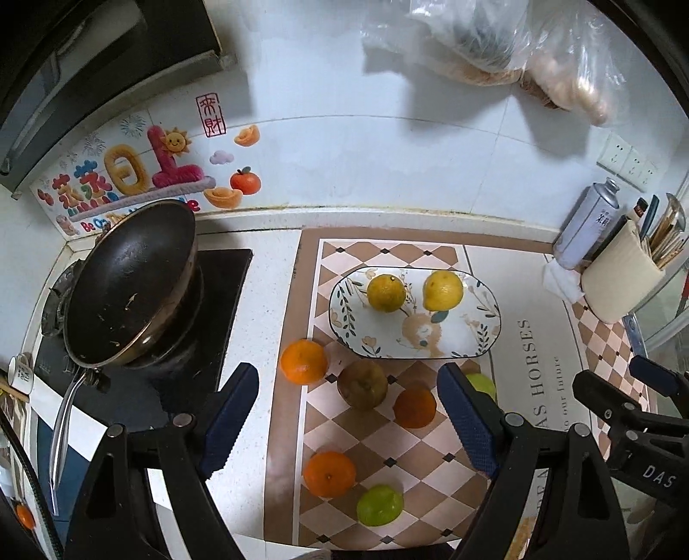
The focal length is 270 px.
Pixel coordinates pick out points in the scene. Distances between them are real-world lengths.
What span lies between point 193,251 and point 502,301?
0.519 metres

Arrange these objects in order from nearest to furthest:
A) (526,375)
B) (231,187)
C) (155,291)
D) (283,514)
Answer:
(283,514)
(526,375)
(155,291)
(231,187)

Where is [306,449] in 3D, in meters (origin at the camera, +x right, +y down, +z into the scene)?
(-0.054, 0.212, 0.310)

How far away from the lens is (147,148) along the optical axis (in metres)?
0.346

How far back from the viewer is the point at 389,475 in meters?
0.288

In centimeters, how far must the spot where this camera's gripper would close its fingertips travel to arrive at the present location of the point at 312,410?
25.2

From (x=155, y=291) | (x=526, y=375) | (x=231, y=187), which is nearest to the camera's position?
(x=526, y=375)

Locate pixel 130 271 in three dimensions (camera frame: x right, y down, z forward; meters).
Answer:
(-0.422, -0.041, 0.388)

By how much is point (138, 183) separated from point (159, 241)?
0.186m

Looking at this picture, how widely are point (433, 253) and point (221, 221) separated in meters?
0.448

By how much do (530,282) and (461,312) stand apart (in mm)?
202

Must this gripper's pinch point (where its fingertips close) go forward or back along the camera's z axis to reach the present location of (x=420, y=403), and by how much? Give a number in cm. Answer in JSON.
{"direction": "forward", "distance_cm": 16.8}

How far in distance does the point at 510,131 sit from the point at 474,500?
57.8cm

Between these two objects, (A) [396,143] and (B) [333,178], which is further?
(B) [333,178]

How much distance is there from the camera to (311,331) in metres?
0.408

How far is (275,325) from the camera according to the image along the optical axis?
1.356ft

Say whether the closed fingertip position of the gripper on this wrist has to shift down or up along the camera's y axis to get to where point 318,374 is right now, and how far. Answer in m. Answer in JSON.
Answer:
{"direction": "down", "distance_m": 0.074}

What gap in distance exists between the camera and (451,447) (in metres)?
0.303

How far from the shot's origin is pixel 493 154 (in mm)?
367

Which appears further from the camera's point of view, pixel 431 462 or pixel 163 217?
pixel 163 217

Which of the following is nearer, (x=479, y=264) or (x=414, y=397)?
(x=414, y=397)

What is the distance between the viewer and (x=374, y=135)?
0.366 meters

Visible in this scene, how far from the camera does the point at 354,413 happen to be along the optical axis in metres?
0.338

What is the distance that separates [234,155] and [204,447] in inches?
18.39

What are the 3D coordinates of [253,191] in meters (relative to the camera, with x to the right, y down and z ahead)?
(-0.180, -0.198, 0.466)

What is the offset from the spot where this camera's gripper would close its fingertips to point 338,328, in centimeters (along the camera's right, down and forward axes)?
(-1.1, 1.7, 25.4)

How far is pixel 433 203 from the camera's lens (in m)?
0.482
